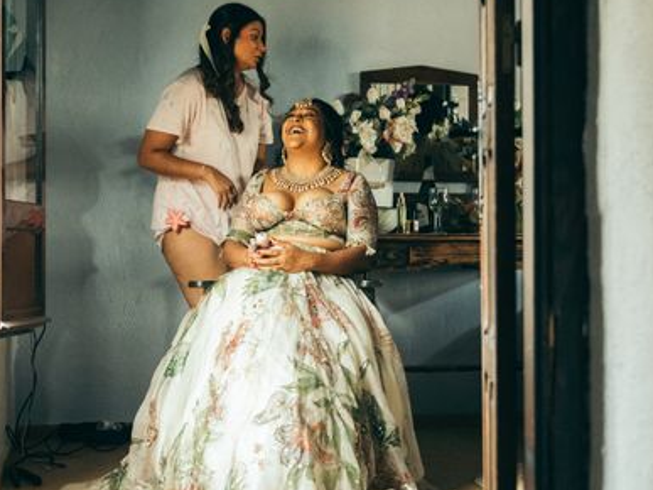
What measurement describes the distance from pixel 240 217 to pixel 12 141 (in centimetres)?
105

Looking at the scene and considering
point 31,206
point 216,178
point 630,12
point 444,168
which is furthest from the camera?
point 444,168

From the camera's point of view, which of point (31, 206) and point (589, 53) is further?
point (31, 206)

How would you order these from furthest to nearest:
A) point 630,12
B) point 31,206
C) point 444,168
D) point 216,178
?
point 444,168 → point 216,178 → point 31,206 → point 630,12

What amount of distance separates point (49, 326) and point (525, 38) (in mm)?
3625

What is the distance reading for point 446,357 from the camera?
5.53 m

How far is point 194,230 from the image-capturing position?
15.3 feet

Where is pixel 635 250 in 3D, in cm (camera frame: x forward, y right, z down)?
(178, 47, 1)

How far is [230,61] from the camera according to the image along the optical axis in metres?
4.65

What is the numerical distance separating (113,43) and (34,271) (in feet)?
6.08

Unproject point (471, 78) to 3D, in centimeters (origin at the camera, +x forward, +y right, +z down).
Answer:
(557, 69, -79)

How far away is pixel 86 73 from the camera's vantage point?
5255 mm

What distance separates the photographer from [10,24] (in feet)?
11.6

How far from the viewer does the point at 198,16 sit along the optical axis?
5356 millimetres

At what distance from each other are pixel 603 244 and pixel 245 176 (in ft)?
9.80

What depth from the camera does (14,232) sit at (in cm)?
342

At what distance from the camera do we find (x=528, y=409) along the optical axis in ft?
6.39

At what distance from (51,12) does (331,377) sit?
2.40 metres

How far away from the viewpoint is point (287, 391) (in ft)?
12.0

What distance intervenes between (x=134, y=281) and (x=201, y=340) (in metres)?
1.36

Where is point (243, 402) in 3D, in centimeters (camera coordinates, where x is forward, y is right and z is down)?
(367, -26, 49)

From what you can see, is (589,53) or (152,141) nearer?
(589,53)

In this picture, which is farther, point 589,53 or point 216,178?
point 216,178
